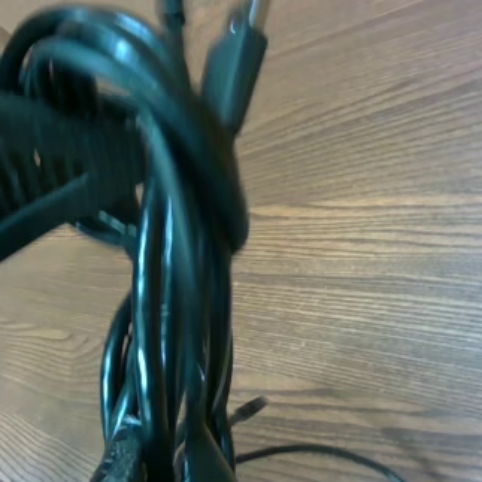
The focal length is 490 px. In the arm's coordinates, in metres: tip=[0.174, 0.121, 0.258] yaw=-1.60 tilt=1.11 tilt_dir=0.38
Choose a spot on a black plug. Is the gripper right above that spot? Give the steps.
Black plug: at (235, 58)
Going straight down, the gripper lands at: (178, 443)
Offset right in the picture ≈ 0.032 m
Offset up in the picture ≈ 0.068 m
Picture right, in the arm's axes = (cos(yaw), sin(yaw)) = (cos(-1.60), sin(-1.60)) = (-0.029, -1.000)
Picture up, in the arm's axes = (-sin(yaw), cos(yaw)) = (1.000, -0.029)
Move = offset right · picture right + offset up · picture up = 0.032 · (-0.029, -1.000) + 0.068 · (1.000, -0.029) = (0.067, -0.034) m
Goal = tip + move = (0.174, 0.121) + (0.067, -0.034) = (0.241, 0.087) m
Distance to move = √(0.067² + (-0.034)²) = 0.075 m
Lined up (within 0.02 m)? 0.075 ≥ 0.02, so no
